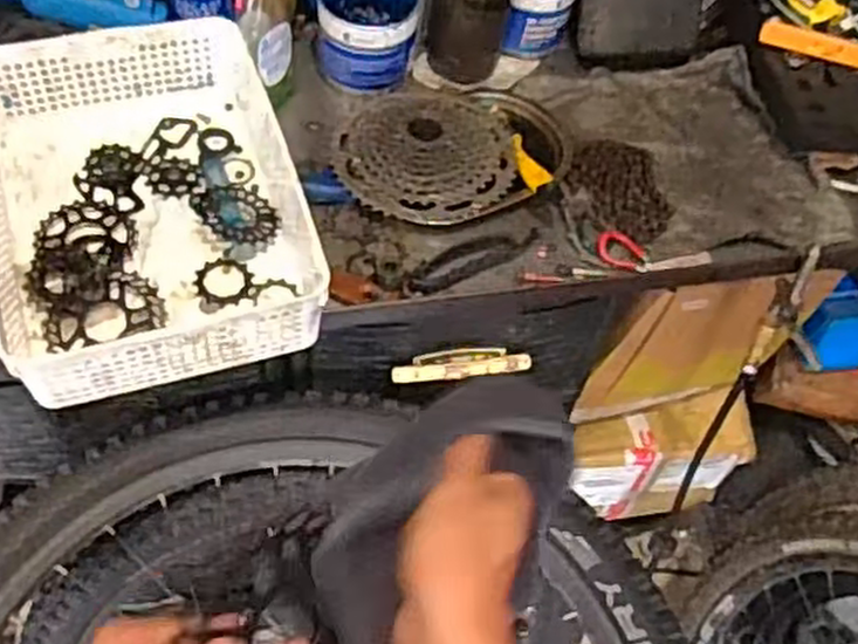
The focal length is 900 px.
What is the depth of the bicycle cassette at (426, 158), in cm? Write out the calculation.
Opposite edges: (333, 158), (514, 158)
Actual size ≈ 17.4 cm
Apparent size = 514 − 333 = 181 px
Depth = focal length × actual size ÷ apparent size = 900 × 17.4 ÷ 181 = 86.5 cm
